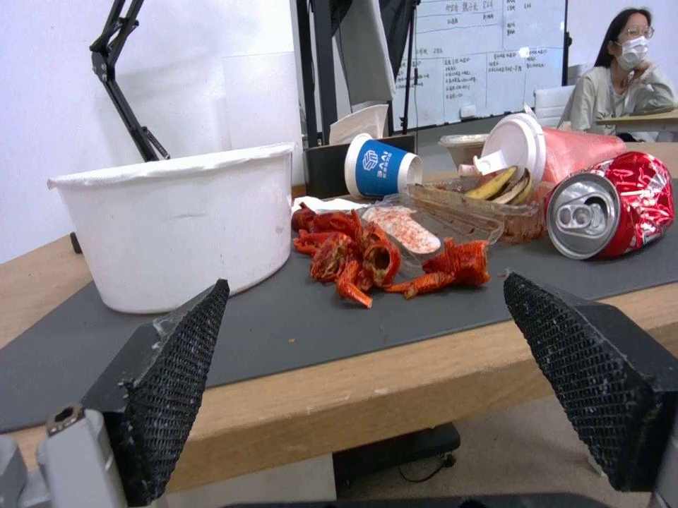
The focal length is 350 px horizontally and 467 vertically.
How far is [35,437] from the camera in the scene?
0.565 ft

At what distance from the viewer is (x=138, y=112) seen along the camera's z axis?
72.8 cm

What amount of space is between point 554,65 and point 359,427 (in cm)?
334.5

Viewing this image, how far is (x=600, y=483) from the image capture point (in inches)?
41.67

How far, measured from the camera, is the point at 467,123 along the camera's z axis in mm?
2930

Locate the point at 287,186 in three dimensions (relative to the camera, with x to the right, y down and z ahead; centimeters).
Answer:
(-5.0, -5.3, 32.7)

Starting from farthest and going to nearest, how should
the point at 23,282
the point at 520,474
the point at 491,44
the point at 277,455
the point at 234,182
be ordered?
the point at 491,44 → the point at 520,474 → the point at 23,282 → the point at 234,182 → the point at 277,455

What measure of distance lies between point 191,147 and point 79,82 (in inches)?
9.11

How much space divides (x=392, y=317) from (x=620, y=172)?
0.877ft

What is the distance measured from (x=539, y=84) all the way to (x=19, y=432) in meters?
3.377

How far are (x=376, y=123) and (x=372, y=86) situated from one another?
94.8 centimetres

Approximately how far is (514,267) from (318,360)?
17.1 cm

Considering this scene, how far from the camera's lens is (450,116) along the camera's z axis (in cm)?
278.4

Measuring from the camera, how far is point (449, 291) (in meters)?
0.245

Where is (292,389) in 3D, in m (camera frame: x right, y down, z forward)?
(-0.024, 0.050, 0.177)

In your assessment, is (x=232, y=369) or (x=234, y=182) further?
(x=234, y=182)

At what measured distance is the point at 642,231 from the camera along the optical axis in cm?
26.2

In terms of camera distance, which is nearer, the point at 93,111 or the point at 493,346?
the point at 493,346

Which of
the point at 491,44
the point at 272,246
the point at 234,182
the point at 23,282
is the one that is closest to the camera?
the point at 234,182

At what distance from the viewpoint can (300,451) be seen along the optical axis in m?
0.160

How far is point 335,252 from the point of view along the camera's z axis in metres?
0.302

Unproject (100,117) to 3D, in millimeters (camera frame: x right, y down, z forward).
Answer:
(-510, -230, 720)
